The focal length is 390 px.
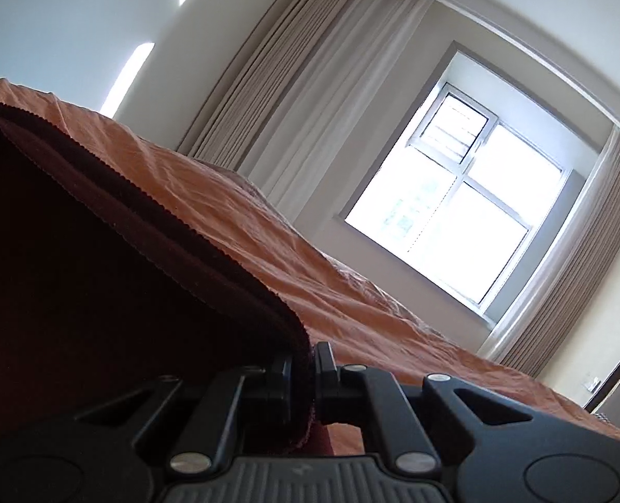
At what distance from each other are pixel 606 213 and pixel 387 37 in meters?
2.01

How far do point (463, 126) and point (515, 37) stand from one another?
3.489ft

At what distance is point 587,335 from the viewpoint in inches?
77.04

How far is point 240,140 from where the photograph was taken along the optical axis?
266.5 cm

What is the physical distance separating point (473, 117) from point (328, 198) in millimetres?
1595

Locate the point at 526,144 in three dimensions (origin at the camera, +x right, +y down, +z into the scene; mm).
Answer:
(1921, -958, 2938)

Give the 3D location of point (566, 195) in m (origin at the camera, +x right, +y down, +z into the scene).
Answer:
(2.180, -0.490, 2.725)

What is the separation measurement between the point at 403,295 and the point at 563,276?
1166 mm

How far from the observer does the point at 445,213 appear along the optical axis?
10.118ft

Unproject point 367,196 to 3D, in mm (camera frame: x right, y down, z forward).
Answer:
(434, -413, 2875)

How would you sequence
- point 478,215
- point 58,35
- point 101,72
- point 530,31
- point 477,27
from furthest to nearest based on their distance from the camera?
point 478,215 → point 477,27 → point 530,31 → point 101,72 → point 58,35

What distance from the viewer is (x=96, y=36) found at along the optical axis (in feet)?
4.87

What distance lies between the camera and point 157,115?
90.81 inches

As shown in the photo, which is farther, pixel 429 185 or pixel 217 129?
pixel 429 185

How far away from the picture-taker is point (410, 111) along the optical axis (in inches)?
99.84

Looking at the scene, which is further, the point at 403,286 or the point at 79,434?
the point at 403,286

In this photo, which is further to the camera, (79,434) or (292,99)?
(292,99)

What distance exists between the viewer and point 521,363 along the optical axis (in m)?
2.30

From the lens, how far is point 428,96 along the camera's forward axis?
251.5 cm

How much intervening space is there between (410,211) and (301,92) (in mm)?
1305

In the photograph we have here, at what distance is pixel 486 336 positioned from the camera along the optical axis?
99.06 inches

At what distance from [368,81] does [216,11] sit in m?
1.14

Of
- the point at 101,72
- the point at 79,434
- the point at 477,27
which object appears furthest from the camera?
the point at 477,27
